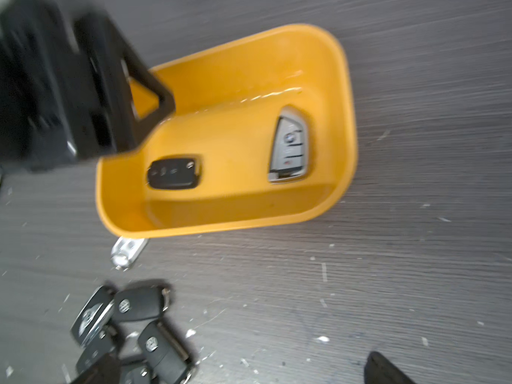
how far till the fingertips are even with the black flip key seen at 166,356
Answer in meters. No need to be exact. 0.11
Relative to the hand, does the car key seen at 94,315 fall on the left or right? left
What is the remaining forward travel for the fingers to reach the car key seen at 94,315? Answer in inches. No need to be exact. 6
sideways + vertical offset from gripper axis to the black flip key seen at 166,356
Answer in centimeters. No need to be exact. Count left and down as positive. [+9, +15]
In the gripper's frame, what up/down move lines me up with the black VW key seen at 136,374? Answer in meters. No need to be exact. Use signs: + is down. +0.17
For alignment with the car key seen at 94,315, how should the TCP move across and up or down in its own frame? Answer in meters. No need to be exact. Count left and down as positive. [+0.19, +0.14]
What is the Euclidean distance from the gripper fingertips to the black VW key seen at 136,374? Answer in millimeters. 238
